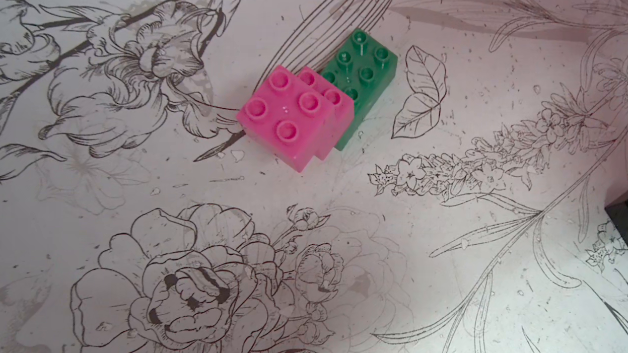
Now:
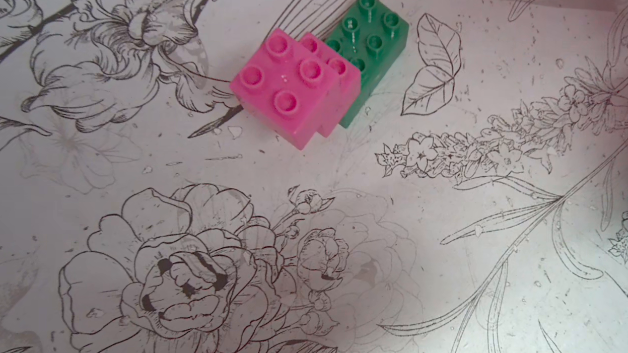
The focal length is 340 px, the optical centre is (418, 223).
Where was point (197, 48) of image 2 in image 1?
[203, 79]
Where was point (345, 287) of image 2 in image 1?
[340, 298]
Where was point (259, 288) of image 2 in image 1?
[259, 301]
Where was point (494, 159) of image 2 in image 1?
[478, 177]
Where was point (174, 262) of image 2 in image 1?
[180, 277]
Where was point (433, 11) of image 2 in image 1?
[420, 44]
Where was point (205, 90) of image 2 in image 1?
[210, 118]
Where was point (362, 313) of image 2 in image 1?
[356, 323]
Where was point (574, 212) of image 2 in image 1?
[553, 226]
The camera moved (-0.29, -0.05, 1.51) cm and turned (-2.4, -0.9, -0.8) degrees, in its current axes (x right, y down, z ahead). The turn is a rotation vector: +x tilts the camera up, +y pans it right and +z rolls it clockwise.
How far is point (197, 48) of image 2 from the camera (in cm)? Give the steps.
Match in image 1: (203, 79)
Lens distortion: small, but non-square pixels can throw off triangulation
Depth ≈ 19.3 cm
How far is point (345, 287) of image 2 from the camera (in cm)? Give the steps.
Match in image 1: (340, 298)
Lens distortion: small
Corrected for the turn = (340, 298) rotated by (2.4, 0.9, 0.8) degrees = (345, 282)
Shift in y = 282 - 287 = -5 px, too small to triangulate
Depth ≈ 18.8 cm
